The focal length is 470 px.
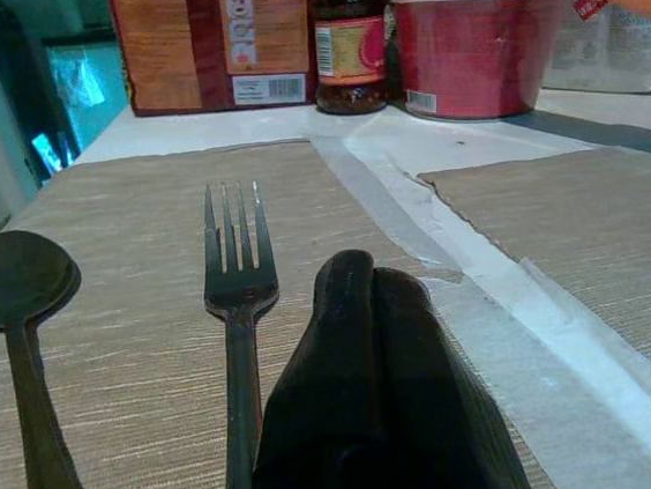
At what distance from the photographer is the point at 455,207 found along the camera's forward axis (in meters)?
0.214

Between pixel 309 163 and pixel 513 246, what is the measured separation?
14.3 cm

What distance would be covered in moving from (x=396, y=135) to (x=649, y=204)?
0.562 ft

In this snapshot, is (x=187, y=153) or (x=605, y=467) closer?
(x=605, y=467)

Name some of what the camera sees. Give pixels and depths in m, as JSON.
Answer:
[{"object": "fork", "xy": [238, 278], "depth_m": 0.167}, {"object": "dark spoon", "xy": [9, 282], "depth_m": 0.162}]

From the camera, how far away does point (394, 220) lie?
0.207 meters

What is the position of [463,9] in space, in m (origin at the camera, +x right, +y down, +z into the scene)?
(0.092, -0.155, 0.310)

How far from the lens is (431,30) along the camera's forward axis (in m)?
0.329

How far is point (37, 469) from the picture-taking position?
10.2 cm

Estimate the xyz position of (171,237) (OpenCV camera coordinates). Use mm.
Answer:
(-67, -3, 204)

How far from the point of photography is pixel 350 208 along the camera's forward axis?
0.221 metres

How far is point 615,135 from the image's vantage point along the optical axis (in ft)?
0.987

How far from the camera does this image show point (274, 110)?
42.8 cm

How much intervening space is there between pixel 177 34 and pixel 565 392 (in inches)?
15.63

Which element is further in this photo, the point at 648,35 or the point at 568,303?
the point at 648,35

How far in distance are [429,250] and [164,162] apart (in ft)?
0.645

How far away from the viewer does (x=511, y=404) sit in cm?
11.3

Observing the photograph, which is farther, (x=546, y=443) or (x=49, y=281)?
(x=49, y=281)
